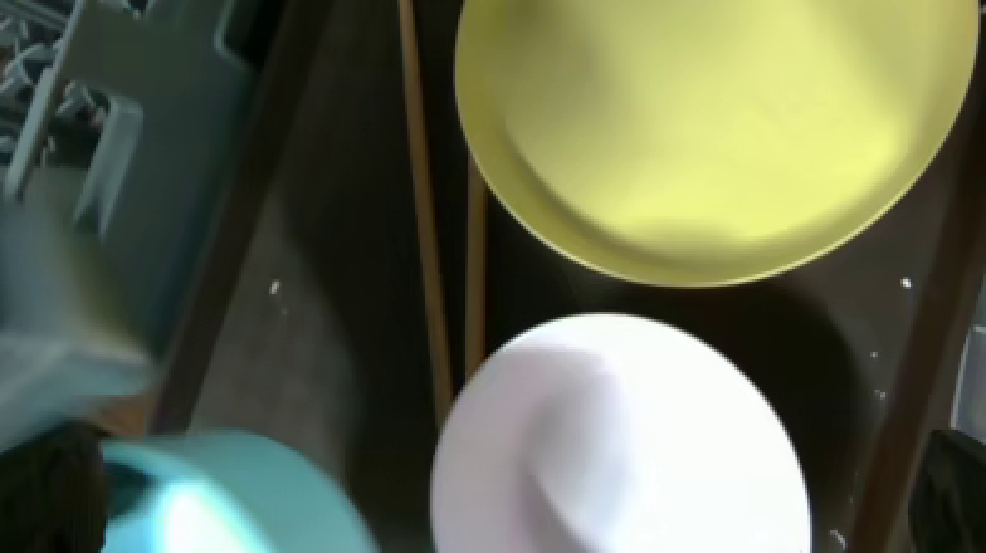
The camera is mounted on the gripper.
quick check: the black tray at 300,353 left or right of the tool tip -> left
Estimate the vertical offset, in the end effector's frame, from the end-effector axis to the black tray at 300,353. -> 138 mm down
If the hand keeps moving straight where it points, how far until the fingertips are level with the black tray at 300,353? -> around 225 mm
